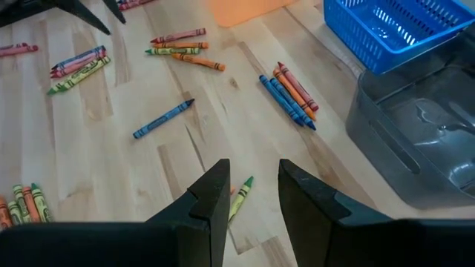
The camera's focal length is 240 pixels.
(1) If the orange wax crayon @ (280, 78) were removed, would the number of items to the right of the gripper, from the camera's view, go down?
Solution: yes
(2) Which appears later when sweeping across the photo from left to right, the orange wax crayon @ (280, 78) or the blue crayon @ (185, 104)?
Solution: the orange wax crayon
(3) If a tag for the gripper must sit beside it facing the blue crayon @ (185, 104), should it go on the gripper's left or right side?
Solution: left
